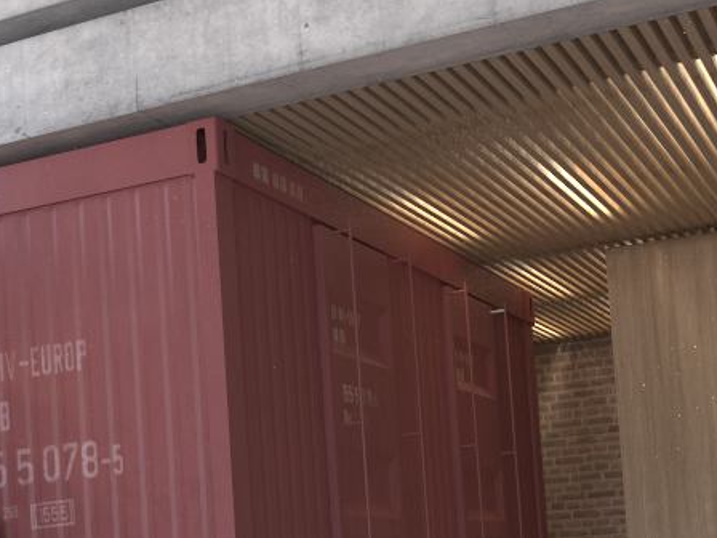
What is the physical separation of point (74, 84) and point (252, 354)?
139cm

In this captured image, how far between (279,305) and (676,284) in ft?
11.2

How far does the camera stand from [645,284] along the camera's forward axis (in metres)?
8.99

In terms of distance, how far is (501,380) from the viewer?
9525 millimetres

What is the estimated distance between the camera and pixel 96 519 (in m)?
5.86

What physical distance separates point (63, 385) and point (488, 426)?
144 inches

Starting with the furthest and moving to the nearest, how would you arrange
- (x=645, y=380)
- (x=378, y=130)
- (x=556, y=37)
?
(x=645, y=380), (x=378, y=130), (x=556, y=37)

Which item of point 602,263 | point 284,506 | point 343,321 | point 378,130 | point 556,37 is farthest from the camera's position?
point 602,263

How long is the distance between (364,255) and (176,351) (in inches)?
68.1

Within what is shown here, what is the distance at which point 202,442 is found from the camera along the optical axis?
5730 millimetres

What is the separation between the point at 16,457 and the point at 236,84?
6.15ft

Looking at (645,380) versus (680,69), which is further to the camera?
(645,380)

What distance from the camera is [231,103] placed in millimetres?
5981

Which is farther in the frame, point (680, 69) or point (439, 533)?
point (439, 533)

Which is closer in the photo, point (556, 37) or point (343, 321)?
point (556, 37)

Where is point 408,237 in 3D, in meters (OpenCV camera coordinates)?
(0.28, -0.17, 8.07)

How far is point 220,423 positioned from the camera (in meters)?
5.68

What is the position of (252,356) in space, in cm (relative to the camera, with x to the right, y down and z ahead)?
(-45, 37, 602)

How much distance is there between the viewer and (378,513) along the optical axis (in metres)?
7.05

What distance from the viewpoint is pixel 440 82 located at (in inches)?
237

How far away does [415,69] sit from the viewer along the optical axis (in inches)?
228

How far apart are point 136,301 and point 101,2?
133 centimetres

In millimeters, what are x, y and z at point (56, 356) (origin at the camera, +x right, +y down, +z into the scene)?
(-1319, 373, 6074)
